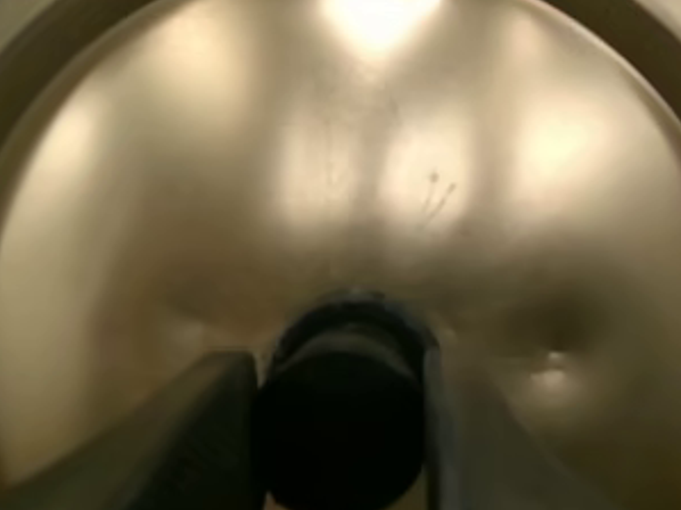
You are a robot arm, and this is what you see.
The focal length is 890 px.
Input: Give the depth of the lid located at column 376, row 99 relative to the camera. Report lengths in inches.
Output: 6.7 inches.
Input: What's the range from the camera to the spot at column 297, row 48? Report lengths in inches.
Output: 6.7 inches.
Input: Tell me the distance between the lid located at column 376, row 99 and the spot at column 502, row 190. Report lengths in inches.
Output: 1.2 inches.
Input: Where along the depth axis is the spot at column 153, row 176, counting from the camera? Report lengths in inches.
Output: 6.8 inches.
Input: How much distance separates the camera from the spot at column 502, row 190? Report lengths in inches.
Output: 6.6 inches.
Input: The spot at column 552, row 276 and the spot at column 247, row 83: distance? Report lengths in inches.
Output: 2.7 inches.
